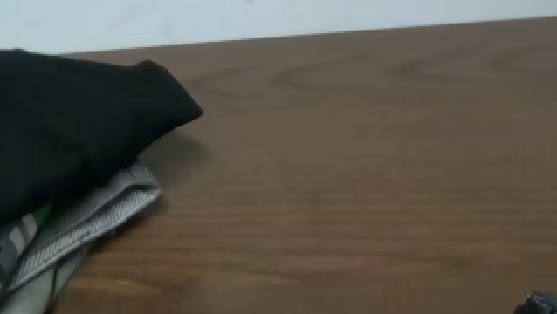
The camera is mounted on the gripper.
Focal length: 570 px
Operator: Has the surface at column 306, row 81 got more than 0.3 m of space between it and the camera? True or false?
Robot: True.
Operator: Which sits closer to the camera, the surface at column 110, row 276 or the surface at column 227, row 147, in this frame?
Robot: surface at column 110, row 276
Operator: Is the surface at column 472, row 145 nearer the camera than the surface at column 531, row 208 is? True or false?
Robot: False.
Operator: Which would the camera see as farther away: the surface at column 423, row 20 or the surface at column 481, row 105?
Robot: surface at column 423, row 20
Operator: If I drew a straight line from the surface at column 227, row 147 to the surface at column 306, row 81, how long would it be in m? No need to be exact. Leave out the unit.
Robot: 0.13
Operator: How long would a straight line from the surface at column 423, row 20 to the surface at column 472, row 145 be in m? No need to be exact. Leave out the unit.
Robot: 0.24
